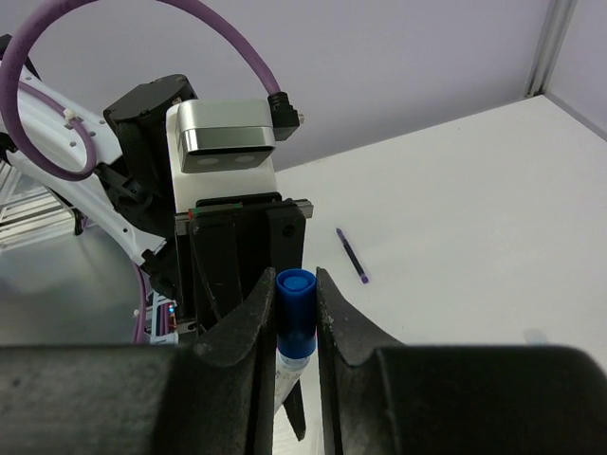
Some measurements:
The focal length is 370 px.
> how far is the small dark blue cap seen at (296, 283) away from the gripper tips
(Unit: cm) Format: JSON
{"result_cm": 2.5}
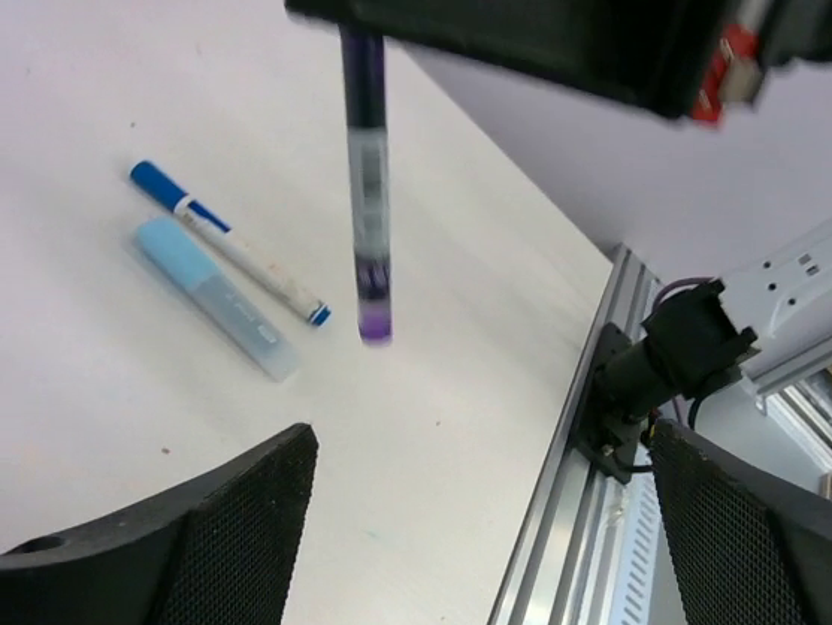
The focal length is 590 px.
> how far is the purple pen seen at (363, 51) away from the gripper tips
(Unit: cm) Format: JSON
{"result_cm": 9.0}
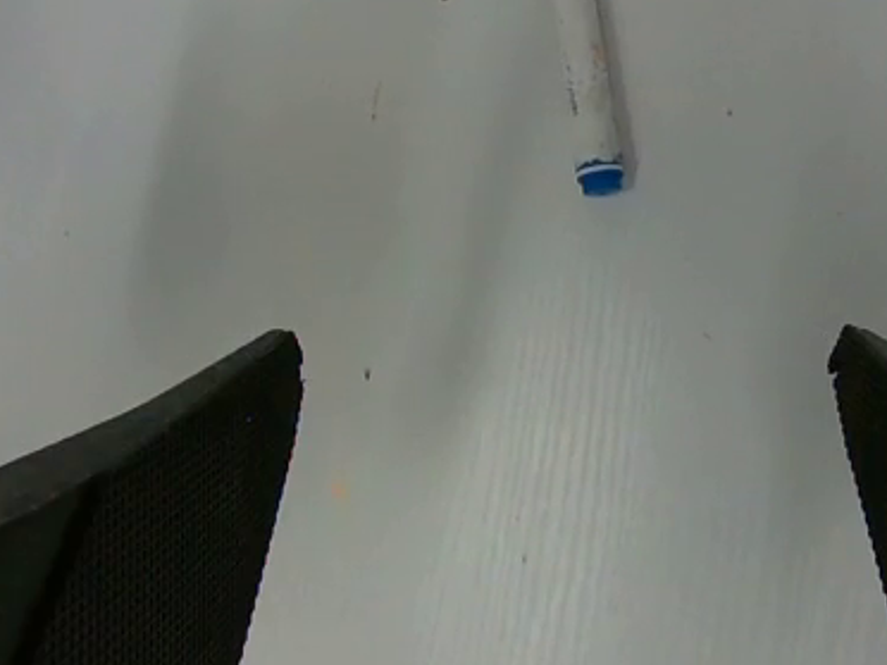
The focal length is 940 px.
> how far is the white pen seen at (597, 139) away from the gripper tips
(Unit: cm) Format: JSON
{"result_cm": 16.1}
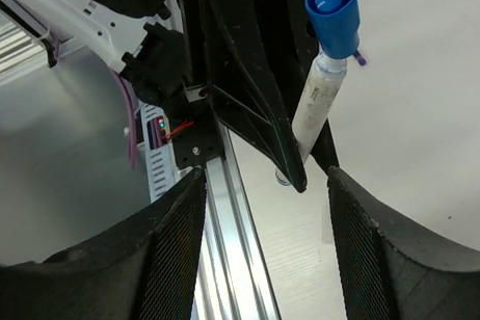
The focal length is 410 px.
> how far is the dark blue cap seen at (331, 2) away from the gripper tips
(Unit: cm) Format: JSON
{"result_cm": 6.6}
